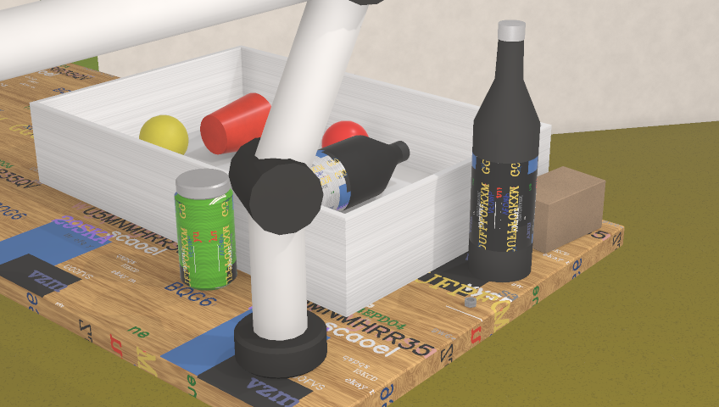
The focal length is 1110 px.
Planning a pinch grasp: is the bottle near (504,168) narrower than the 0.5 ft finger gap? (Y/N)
Y
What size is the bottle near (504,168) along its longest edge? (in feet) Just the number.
1.0
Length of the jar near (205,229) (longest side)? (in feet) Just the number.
0.5
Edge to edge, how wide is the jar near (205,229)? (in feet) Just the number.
0.2
